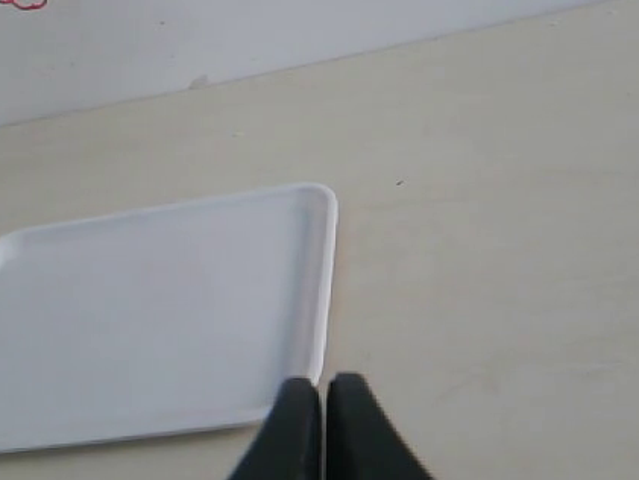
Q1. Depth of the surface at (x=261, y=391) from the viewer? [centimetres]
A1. 36.6 centimetres

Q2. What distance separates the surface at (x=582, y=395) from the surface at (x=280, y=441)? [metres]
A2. 0.258 metres

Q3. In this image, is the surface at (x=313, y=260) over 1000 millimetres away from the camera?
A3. nope

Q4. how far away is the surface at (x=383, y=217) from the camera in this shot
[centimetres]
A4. 46.2 centimetres

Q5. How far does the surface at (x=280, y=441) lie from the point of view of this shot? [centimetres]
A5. 9.4 centimetres

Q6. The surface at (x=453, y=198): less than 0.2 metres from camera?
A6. nope

